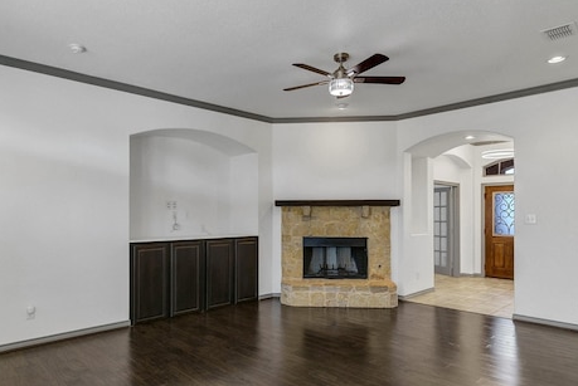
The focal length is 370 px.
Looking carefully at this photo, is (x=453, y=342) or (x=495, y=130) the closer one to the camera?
(x=453, y=342)

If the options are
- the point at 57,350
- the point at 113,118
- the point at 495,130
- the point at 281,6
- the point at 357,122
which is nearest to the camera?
the point at 281,6

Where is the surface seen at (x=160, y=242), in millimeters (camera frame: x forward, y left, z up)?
(4769, 1699, -650)

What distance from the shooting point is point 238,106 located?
562 centimetres

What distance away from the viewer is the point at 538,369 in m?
3.49

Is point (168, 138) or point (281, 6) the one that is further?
point (168, 138)

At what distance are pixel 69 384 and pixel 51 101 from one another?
2885 millimetres

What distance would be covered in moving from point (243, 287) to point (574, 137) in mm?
4732

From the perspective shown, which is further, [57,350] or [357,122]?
[357,122]

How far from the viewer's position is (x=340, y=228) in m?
6.20

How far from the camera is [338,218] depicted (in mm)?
6204

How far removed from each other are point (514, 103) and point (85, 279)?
5.80 metres

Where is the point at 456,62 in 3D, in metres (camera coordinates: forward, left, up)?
(4.15, -1.72, 1.35)

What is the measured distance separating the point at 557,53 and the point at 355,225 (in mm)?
3300

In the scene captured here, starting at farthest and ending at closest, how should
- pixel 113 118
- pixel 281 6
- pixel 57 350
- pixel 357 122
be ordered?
pixel 357 122, pixel 113 118, pixel 57 350, pixel 281 6

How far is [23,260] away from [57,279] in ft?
1.31

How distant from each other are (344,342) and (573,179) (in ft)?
11.1

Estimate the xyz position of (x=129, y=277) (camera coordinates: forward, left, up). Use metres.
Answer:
(4.45, 2.00, -1.05)

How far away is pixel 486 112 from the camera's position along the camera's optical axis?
215 inches

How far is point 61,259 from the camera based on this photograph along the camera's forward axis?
3875mm

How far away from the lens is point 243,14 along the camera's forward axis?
3037 mm

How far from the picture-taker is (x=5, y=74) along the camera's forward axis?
3.62 meters

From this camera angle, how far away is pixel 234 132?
5.82 meters
